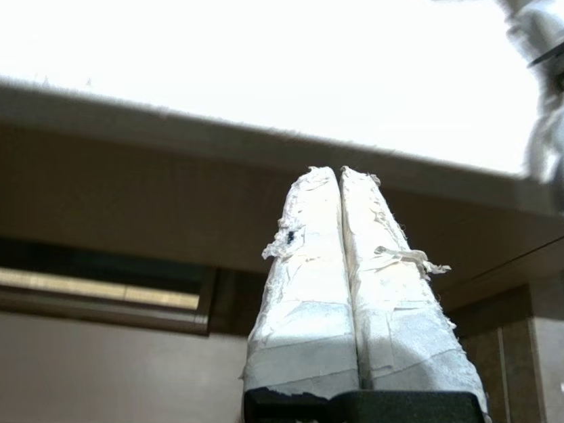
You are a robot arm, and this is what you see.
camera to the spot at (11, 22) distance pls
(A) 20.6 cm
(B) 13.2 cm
A
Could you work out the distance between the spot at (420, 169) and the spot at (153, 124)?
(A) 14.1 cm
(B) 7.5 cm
A
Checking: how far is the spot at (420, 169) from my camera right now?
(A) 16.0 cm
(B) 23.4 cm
B
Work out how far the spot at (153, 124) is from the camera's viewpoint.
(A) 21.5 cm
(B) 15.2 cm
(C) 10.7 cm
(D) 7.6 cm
A
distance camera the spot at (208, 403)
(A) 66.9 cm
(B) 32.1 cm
A
